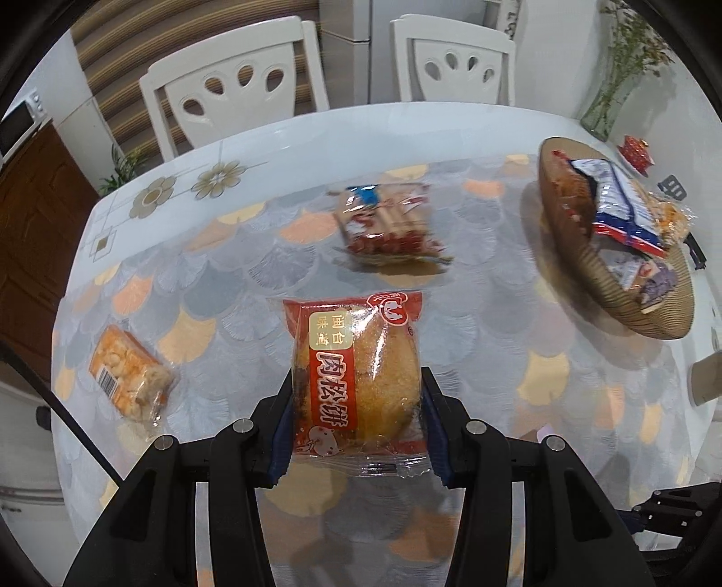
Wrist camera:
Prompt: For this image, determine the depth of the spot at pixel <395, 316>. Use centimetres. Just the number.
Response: 10.4

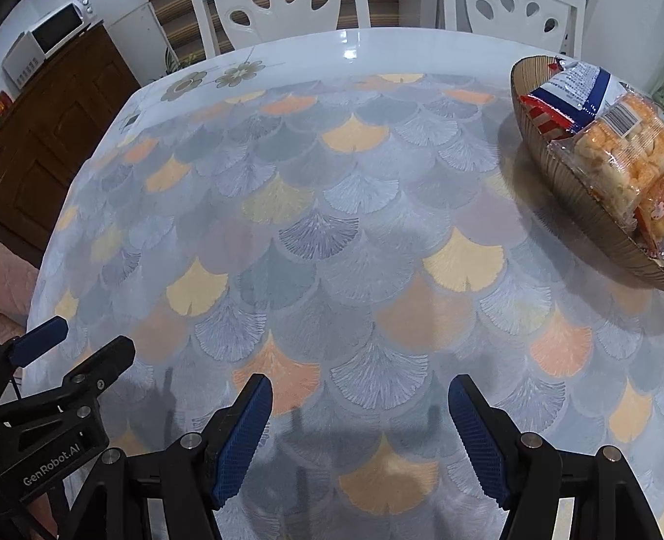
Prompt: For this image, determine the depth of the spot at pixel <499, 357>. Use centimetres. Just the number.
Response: 15.8

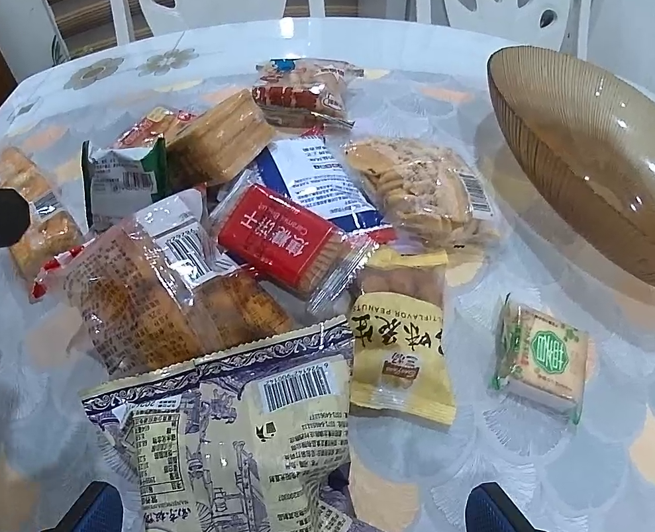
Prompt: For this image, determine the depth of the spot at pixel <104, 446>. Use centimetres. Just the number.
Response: 16.4

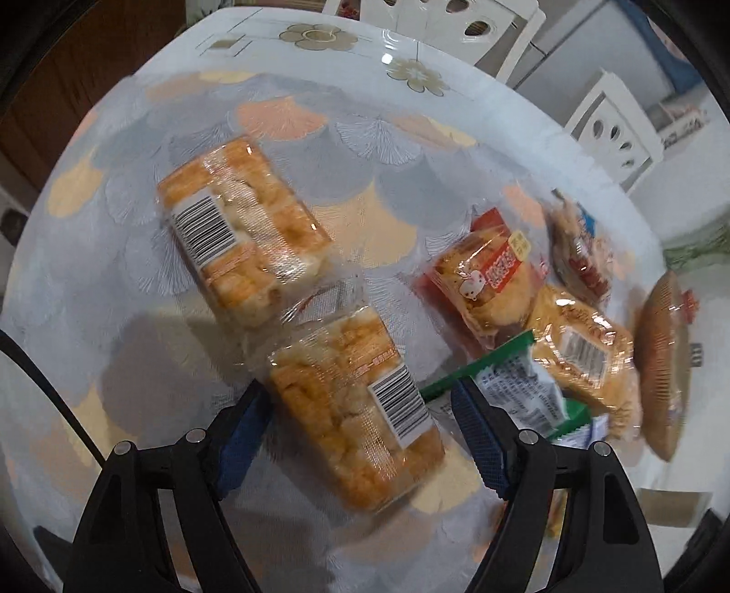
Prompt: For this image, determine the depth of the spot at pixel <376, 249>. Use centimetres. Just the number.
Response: 14.0

